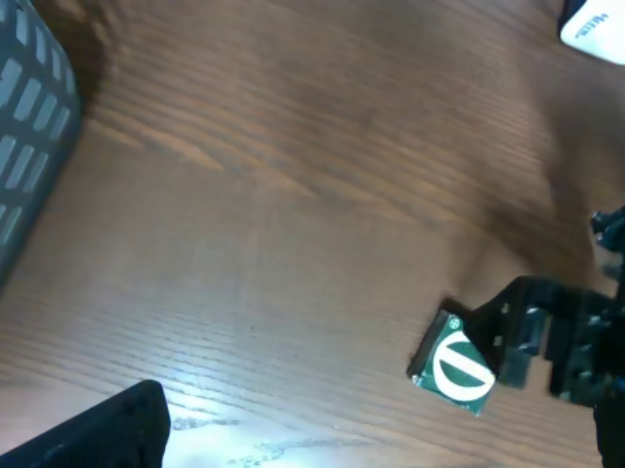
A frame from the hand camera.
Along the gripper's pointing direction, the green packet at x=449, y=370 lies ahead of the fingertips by 203 millimeters.
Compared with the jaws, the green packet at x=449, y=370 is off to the right.
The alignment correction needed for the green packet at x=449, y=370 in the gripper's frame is 56 millimeters right and 168 millimeters down.
